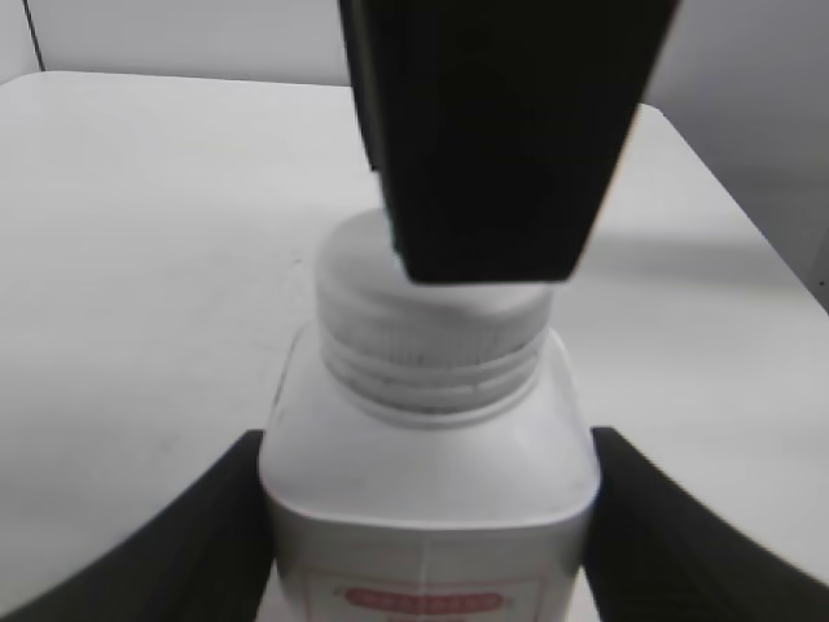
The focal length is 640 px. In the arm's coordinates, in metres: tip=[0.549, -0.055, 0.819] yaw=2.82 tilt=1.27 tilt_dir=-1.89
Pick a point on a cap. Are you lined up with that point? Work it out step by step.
Cap: at (428, 325)
Where the gripper would land if lowered straight down: (429, 478)
Gap right in the image ≈ -0.001 m
Gap up in the image ≈ -0.007 m (measured parallel to the ground, though from here the point appears above the landing spot)
Image right, in the arm's axes = (cos(yaw), sin(yaw)) = (cos(2.82), sin(2.82)) = (-0.949, 0.316)
Image up, in the arm's axes = (-sin(yaw), cos(yaw)) = (-0.316, -0.949)
Move = gap right × image right + gap up × image up = -0.001 × (-0.949, 0.316) + (-0.007) × (-0.316, -0.949) = (0.003, 0.006) m
Goal = tip + move = (0.549, -0.055) + (0.003, 0.006) = (0.552, -0.049) m
Length of the move = √(0.003² + 0.006²) = 0.007 m
Lined up (within 0.02 m)? 0.007 < 0.02, so yes
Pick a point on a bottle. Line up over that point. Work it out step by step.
Bottle: at (428, 493)
Where the gripper would land if lowered straight down: (429, 478)
Gap right in the image ≈ -0.001 m
Gap up in the image ≈ -0.017 m
Image right, in the arm's axes = (cos(yaw), sin(yaw)) = (cos(2.82), sin(2.82)) = (-0.949, 0.316)
Image up, in the arm's axes = (-sin(yaw), cos(yaw)) = (-0.316, -0.949)
Move = gap right × image right + gap up × image up = -0.001 × (-0.949, 0.316) + (-0.017) × (-0.316, -0.949) = (0.006, 0.016) m
Goal = tip + move = (0.549, -0.055) + (0.006, 0.016) = (0.555, -0.039) m
Length of the move = √(0.006² + 0.016²) = 0.017 m
Lined up to begin with (within 0.02 m)? 0.017 < 0.02, so yes
